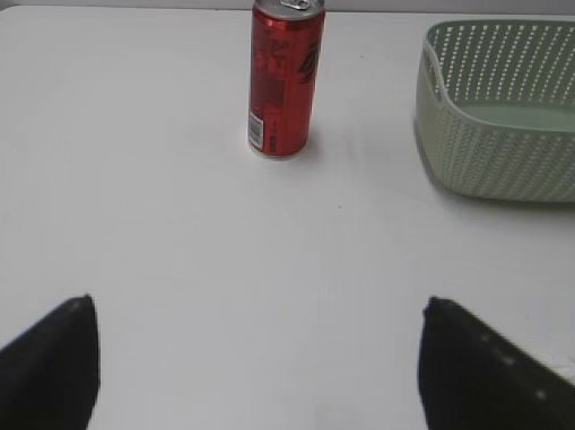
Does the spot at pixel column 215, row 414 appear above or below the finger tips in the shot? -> below
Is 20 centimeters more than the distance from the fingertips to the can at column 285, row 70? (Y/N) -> N
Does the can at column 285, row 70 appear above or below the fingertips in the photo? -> above
